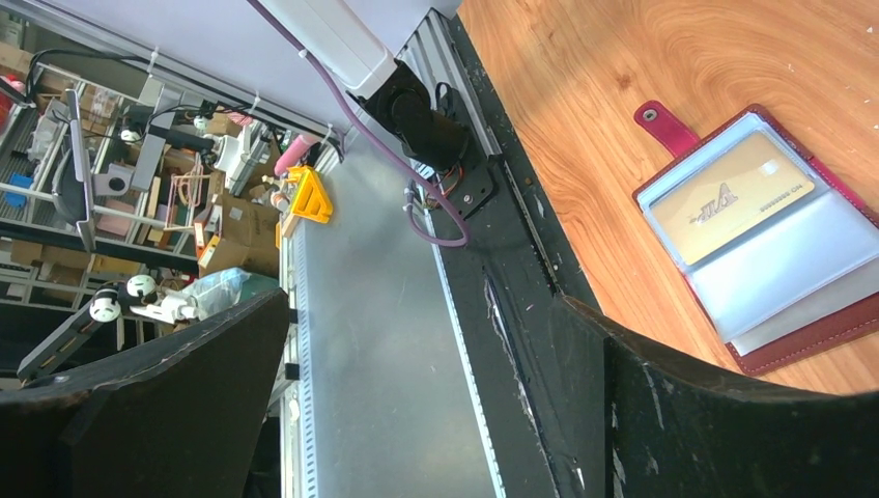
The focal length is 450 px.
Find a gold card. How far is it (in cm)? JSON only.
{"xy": [752, 182], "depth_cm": 29.0}
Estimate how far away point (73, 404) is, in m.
0.062
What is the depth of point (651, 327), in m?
0.328
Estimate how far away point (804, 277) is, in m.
0.245
